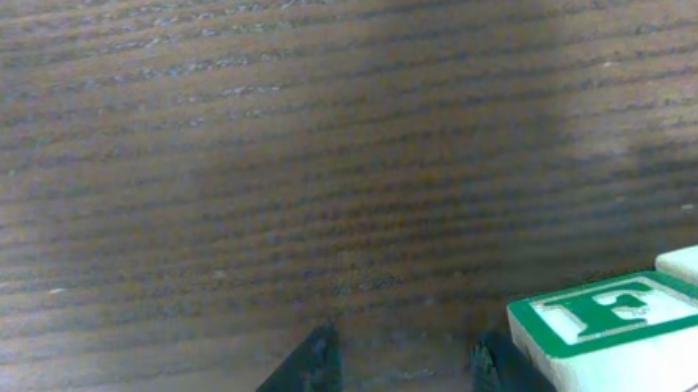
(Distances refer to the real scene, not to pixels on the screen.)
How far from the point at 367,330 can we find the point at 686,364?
0.053 m

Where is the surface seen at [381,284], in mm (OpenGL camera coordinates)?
(6, -17, -97)

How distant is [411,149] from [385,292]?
2.7 centimetres

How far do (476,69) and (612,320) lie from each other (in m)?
0.049

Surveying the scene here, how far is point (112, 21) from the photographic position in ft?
0.324

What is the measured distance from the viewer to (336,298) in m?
0.098

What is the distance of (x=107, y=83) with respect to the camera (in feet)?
0.327

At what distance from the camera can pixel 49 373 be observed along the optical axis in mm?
104

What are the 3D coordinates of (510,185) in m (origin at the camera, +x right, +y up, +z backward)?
(0.031, 0.002, -0.093)

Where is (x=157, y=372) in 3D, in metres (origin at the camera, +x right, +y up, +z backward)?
(-0.036, -0.033, -0.102)

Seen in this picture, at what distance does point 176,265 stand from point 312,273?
1.01 inches

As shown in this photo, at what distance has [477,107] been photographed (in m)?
0.093

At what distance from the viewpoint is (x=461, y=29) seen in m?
0.092

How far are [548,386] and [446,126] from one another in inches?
1.89

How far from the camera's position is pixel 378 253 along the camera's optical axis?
0.317 feet

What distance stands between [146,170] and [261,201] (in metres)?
0.022

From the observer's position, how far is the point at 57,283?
0.103 meters

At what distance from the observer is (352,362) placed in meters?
0.098
